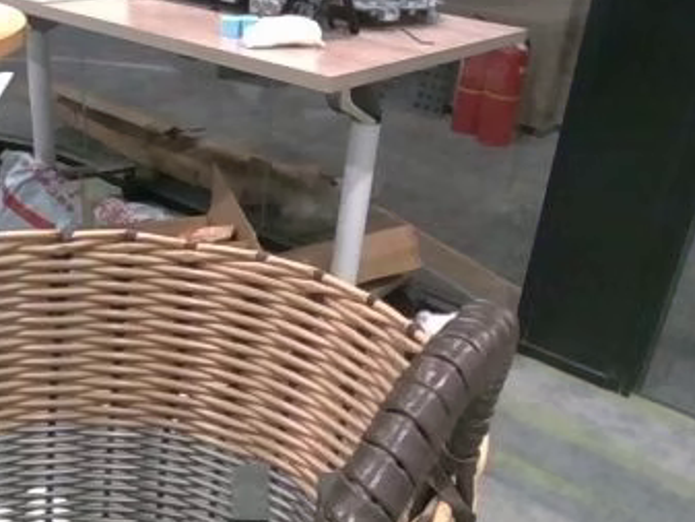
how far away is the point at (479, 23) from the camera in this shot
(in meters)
1.701
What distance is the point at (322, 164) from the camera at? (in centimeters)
235.3
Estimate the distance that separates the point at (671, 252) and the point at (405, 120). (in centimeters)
65.3
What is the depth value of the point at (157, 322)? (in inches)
16.4
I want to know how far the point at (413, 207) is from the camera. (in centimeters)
203.5
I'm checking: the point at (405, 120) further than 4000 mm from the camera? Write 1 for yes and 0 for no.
0
